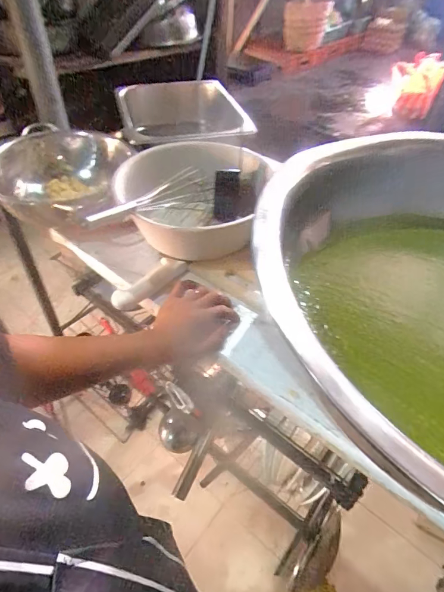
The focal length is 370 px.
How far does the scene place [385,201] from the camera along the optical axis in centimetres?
55.4

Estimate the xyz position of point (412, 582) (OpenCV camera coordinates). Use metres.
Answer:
(0.549, 0.823, 1.070)

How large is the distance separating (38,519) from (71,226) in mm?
580

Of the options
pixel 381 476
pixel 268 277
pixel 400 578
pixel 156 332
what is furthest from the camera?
pixel 400 578

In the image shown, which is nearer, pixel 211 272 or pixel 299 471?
pixel 211 272

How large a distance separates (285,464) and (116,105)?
2.927ft

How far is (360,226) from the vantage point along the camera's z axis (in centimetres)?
60.4

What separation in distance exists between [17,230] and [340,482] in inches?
33.95

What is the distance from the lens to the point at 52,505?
0.209 metres

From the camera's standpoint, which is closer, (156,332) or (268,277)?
(268,277)

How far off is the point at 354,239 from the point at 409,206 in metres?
0.104

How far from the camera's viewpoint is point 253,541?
1.282 meters

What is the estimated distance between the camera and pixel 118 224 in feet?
2.267

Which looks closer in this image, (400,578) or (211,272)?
(211,272)

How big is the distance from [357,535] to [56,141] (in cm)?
140.8

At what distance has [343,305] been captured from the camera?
29.12 inches

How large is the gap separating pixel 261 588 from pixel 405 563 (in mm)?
454

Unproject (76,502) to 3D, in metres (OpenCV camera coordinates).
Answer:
(-0.086, 0.122, 0.221)

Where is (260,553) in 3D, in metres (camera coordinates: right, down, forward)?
(0.130, 0.870, 1.258)

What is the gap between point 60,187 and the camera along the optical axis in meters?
0.781

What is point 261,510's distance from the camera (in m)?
1.299

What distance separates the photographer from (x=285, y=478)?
0.787 metres

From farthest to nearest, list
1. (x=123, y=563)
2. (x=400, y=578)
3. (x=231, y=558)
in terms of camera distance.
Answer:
(x=231, y=558) > (x=400, y=578) > (x=123, y=563)
